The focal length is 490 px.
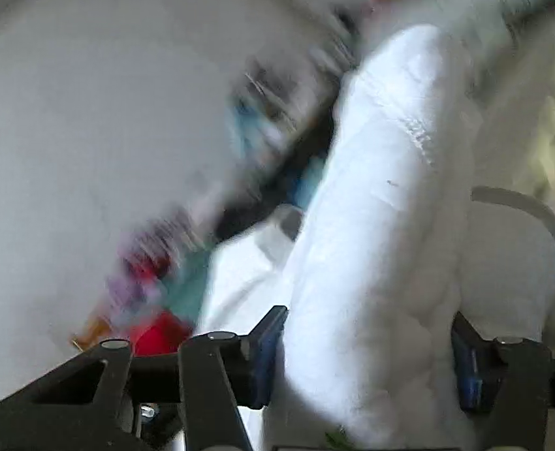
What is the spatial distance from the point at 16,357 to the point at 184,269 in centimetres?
82.3

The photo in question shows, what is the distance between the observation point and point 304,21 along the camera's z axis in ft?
7.429

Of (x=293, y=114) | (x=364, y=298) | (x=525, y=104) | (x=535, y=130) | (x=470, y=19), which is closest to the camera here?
(x=364, y=298)

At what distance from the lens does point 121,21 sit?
1.998 meters

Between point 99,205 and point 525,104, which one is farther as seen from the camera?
point 99,205

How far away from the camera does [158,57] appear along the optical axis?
199.6 centimetres

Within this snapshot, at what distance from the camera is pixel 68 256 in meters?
1.670

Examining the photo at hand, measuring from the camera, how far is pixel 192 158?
1.901m

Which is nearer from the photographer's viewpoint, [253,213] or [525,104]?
[525,104]

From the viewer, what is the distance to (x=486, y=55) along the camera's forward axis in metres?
0.618

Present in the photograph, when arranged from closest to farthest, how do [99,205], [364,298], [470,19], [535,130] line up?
1. [364,298]
2. [535,130]
3. [470,19]
4. [99,205]

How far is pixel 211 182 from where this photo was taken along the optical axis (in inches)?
63.68

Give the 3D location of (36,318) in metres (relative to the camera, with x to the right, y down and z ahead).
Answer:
(-0.877, 0.332, 1.574)

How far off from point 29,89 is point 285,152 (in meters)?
1.182

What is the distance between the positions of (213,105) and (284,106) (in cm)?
40.8

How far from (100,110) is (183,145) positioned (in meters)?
0.384

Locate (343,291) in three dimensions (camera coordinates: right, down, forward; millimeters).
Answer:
(15, 15, 109)

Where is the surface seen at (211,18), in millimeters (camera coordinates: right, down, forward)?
(-335, -955, 2123)

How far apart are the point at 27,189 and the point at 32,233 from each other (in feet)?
0.569

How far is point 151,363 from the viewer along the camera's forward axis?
92 millimetres

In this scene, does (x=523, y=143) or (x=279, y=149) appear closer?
(x=523, y=143)

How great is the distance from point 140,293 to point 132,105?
848 mm

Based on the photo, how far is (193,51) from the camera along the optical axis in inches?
80.46
